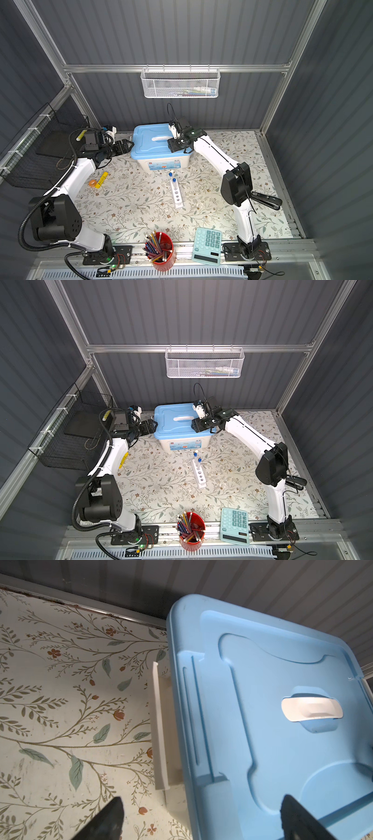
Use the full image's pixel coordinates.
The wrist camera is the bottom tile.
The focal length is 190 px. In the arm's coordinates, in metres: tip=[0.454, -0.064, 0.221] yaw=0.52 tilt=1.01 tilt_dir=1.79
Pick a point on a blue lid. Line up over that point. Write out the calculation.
Blue lid: at (266, 758)
Spot straight below the gripper: (138, 805)
Error right in the image ≈ 0.074 m
Error up in the image ≈ 0.033 m
Image right, in the arm's axes = (cos(yaw), sin(yaw)) = (cos(0.52), sin(0.52)) = (0.868, 0.497)
Image up, in the arm's axes = (-sin(yaw), cos(yaw)) = (-0.497, 0.868)
Move = error right × image right + error up × image up = 0.074 × (0.868, 0.497) + 0.033 × (-0.497, 0.868) = (0.048, 0.065) m
Goal = tip + move = (0.454, -0.064) + (0.048, 0.065) = (0.502, 0.001) m
Distance to move = √(0.048² + 0.065²) = 0.081 m
Lined up to begin with (within 0.02 m)? 0.081 ≥ 0.02, so no
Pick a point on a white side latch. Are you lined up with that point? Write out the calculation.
White side latch: at (161, 726)
Spot straight below the gripper: (138, 805)
Error right in the image ≈ -0.012 m (as if seen from straight overhead; perspective puts the point's pixel right of the landing spot)
Error up in the image ≈ 0.053 m
Image right, in the arm's axes = (cos(yaw), sin(yaw)) = (cos(0.52), sin(0.52)) = (0.868, 0.497)
Image up, in the arm's axes = (-sin(yaw), cos(yaw)) = (-0.497, 0.868)
Move = error right × image right + error up × image up = -0.012 × (0.868, 0.497) + 0.053 × (-0.497, 0.868) = (-0.037, 0.040) m
Goal = tip + move = (0.454, -0.064) + (-0.037, 0.040) = (0.417, -0.024) m
Distance to move = √((-0.037)² + 0.040²) = 0.054 m
Lined up (within 0.02 m)? 0.054 ≥ 0.02, so no
